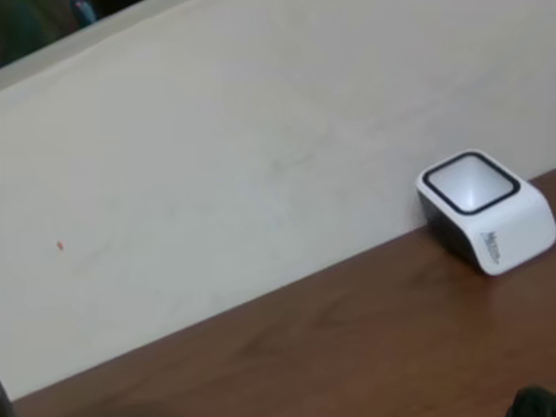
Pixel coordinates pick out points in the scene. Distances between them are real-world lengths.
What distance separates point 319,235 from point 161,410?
0.277 m

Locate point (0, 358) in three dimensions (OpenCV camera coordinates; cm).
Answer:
(-35.7, 19.4, 71.2)

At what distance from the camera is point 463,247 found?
618 millimetres

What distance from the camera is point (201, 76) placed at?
0.636 m

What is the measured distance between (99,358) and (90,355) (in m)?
0.013

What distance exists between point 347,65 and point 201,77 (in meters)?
0.164

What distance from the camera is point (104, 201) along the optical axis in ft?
2.183

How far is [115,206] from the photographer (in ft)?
2.195

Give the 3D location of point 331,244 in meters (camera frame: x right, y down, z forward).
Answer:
(0.064, 0.044, 0.731)

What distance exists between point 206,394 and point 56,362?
0.246m

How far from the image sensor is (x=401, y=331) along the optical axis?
0.579m

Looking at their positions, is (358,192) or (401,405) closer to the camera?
(401,405)

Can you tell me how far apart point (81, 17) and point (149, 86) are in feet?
0.370

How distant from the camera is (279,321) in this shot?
2.207 feet

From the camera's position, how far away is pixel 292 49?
0.643 m

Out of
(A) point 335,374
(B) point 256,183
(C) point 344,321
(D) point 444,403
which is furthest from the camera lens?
(B) point 256,183

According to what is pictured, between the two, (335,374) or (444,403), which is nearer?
(444,403)

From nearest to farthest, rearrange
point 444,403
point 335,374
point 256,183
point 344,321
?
point 444,403, point 335,374, point 344,321, point 256,183

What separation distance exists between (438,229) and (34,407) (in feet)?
1.757

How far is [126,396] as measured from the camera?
2.135 ft

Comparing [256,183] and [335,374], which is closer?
[335,374]

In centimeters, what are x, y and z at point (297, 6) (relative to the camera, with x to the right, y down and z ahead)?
(2.0, -21.7, 62.9)

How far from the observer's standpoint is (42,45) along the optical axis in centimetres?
63.4
